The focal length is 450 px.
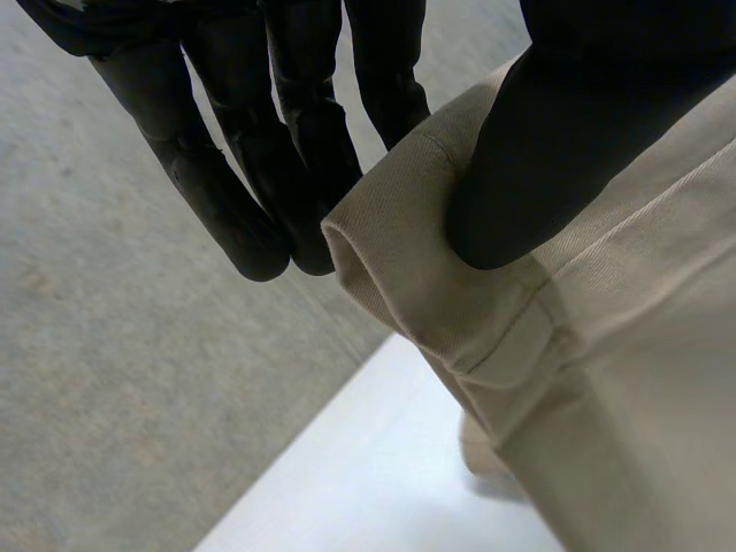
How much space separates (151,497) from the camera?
615 millimetres

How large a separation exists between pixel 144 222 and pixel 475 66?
0.682 m

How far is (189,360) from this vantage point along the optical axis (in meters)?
0.637

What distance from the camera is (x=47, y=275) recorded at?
0.556m

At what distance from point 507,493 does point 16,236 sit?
0.630 metres

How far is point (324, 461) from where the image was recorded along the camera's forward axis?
0.617 meters

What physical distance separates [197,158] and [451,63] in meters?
0.853

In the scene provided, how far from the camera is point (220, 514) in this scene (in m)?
0.653

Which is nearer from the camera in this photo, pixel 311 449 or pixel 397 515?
pixel 397 515

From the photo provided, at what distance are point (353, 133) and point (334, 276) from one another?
24.4cm

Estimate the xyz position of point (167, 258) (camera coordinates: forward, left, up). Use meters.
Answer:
(0.623, 0.279, 0.030)

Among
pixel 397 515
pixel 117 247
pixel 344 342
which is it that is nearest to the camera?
pixel 397 515

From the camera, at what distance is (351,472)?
573mm

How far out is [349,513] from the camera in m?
0.522

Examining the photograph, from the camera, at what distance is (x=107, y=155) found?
587 millimetres

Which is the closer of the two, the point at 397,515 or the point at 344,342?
the point at 397,515

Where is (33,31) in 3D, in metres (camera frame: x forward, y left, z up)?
(0.545, 0.407, 0.302)

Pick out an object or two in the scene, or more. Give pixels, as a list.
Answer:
- hem (426, 265)
